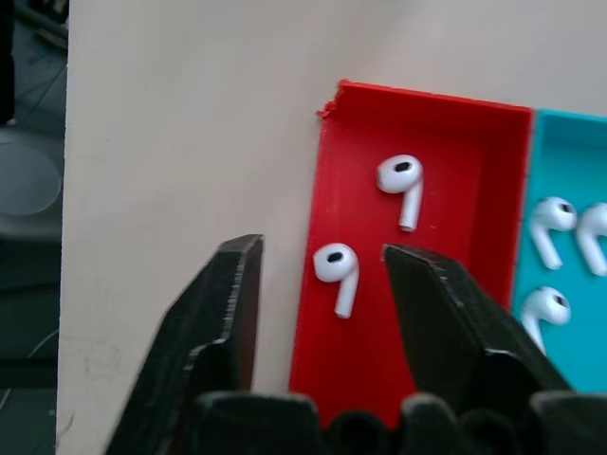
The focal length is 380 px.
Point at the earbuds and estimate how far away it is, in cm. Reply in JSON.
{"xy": [338, 271], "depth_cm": 14.4}
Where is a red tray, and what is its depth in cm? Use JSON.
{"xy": [327, 172], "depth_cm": 14.8}
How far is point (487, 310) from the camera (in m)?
0.067
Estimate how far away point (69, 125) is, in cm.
14.4
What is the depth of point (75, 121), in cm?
14.4
